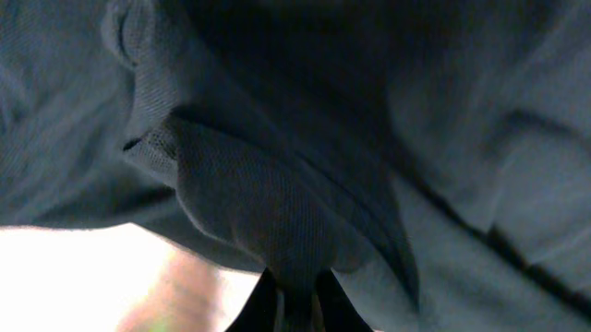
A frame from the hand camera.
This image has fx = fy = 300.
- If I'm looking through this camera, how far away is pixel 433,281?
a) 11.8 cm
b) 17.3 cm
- b
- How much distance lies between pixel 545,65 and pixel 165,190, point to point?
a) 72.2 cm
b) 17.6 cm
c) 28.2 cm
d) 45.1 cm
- b
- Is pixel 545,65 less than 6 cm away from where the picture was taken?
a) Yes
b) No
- b
